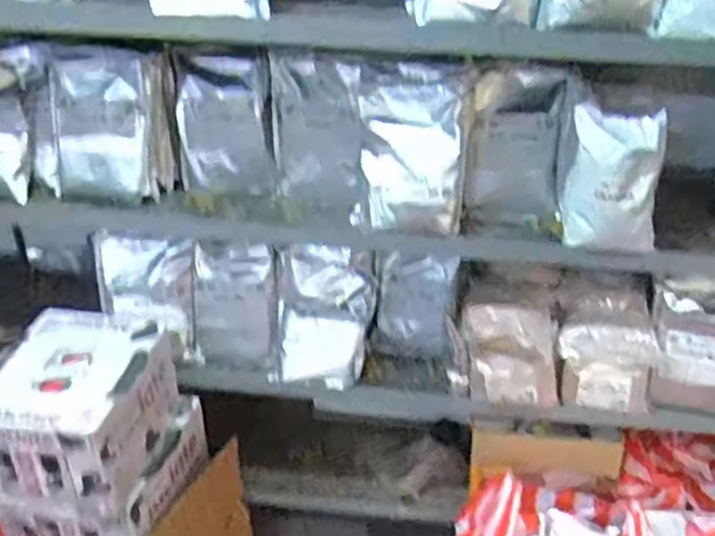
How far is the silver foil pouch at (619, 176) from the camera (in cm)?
121.0
